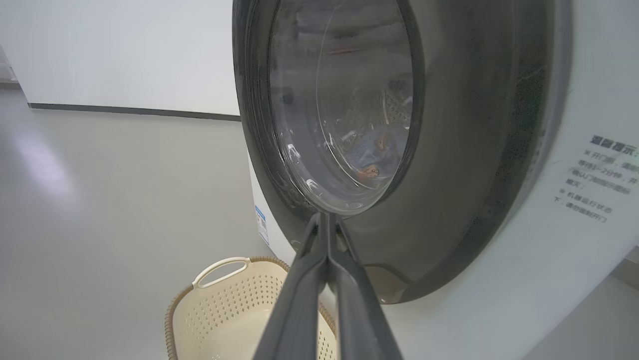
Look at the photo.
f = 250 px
For this image, determine the depth of the spot at pixel column 264, row 292. (Unit: cm)
=> About 50.8 cm.
Please report the distance between the lens and the spot at pixel column 403, row 330. (Unit: cm)
=> About 26.9 cm.
I need to know which is nearer the camera, the spot at pixel column 108, row 257 or the spot at pixel column 75, row 73.
=> The spot at pixel column 108, row 257.
Give the depth of the spot at pixel column 545, row 247 relative to the camera. (Unit: cm)
=> About 14.6 cm.
Tell me how far into the scene the spot at pixel column 82, row 300 sits, measured from the camera. (Unit: cm)
=> About 51.3 cm.
Give me the depth of the spot at pixel column 192, row 149. (Unit: cm)
=> About 116.3 cm.
What is the distance between the spot at pixel column 403, row 330 and the spot at pixel column 264, row 292, measured point to point, in cm?
=> About 32.2 cm.
How distant is the spot at pixel column 192, row 149 from the spot at pixel column 108, row 257, in cm?
=> About 64.6 cm.
